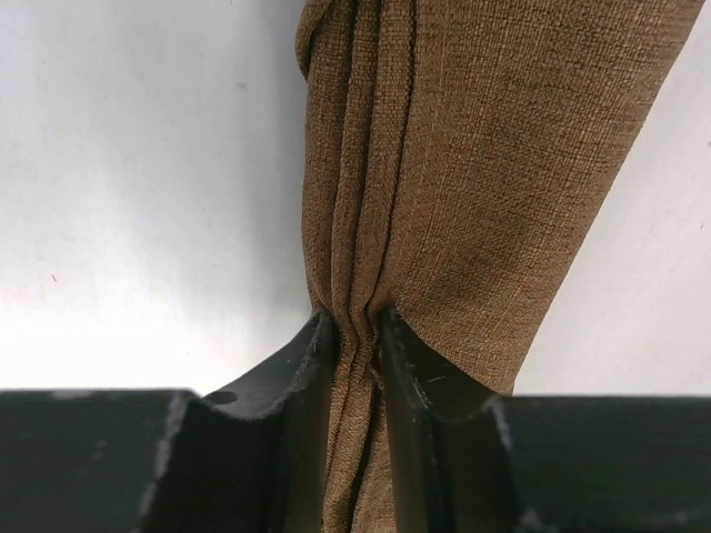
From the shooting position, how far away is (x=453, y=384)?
0.269 feet

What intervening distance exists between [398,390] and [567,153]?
0.270ft

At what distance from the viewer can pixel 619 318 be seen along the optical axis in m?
0.164

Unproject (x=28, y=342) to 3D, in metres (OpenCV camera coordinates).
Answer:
(-0.127, 0.031, 0.162)

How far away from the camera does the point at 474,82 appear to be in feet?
0.371

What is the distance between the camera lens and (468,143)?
0.121 meters

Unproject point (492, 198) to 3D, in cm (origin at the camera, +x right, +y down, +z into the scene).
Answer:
(3.9, -1.9, 12.8)

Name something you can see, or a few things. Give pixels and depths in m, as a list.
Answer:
- napkin (490, 146): 0.122 m

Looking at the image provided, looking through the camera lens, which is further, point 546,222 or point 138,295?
point 138,295

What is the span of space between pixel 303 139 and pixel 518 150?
0.062 metres

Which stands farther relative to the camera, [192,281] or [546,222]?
[192,281]

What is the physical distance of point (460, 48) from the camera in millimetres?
108

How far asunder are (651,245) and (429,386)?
11.6cm

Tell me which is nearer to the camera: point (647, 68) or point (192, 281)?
point (647, 68)

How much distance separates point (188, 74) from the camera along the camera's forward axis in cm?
12.0

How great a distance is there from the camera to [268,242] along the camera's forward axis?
0.145 meters

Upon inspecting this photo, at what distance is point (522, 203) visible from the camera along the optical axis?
12.6cm

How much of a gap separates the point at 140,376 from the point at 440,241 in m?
0.131
